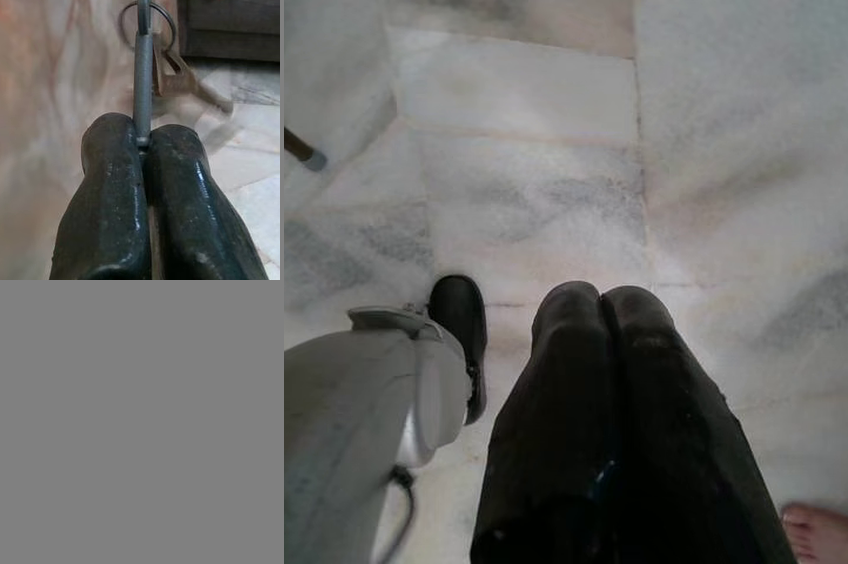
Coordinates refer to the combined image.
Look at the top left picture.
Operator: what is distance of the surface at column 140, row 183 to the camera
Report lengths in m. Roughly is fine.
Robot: 0.07 metres or so.
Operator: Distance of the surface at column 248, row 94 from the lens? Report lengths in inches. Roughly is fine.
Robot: The surface at column 248, row 94 sits about 52 inches away.
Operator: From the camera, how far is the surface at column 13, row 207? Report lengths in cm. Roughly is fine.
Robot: I'd estimate 13 centimetres.
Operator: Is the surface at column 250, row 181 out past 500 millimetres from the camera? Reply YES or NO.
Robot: YES.
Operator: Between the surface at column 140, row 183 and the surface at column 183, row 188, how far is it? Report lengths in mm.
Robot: About 9 millimetres.
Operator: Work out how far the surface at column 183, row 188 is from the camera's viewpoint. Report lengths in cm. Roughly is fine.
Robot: Looks like 7 centimetres.
